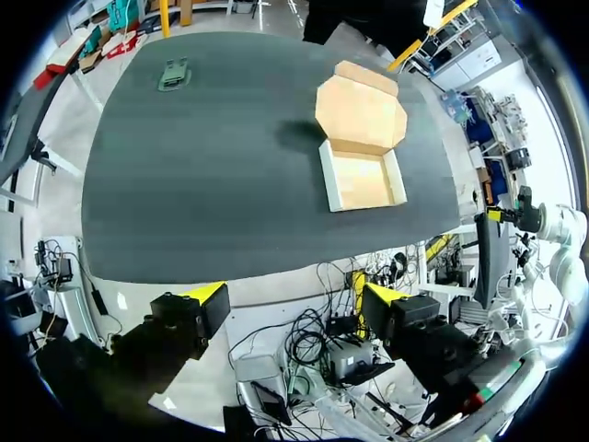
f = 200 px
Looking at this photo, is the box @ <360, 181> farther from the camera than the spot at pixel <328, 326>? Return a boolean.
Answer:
false
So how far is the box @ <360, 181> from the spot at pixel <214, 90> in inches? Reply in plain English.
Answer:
That's roughly 15.5 in.
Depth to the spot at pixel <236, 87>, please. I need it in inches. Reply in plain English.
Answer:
Approximately 14.1 in.
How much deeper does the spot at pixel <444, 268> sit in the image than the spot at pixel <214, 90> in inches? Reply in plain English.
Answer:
by 45.7 in
